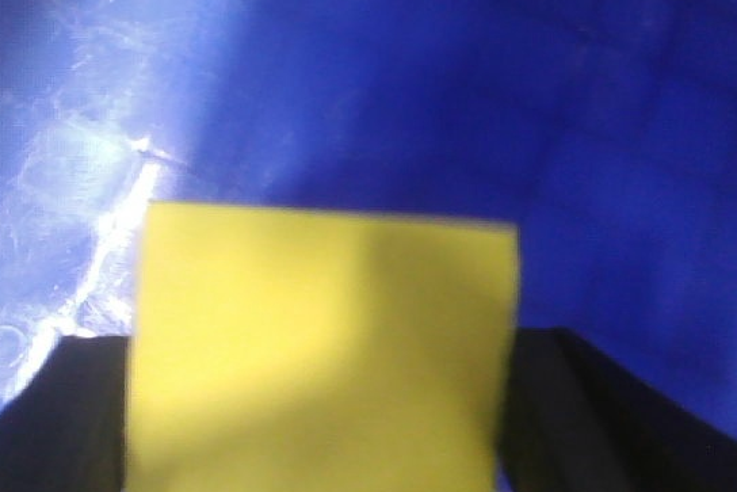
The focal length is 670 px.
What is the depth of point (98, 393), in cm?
8.9
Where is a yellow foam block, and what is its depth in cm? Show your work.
Location: (320, 353)
Opposite edges: (131, 371), (500, 394)
Apparent size = sqrt((500 - 131)^2 + (394 - 371)^2) = 370 px
Real size ≈ 5.3 cm
Distance from the camera = focal length * real size / apparent size = 670 * 5.3 / 370 = 9.6 cm
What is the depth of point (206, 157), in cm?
20.7
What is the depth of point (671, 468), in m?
0.07
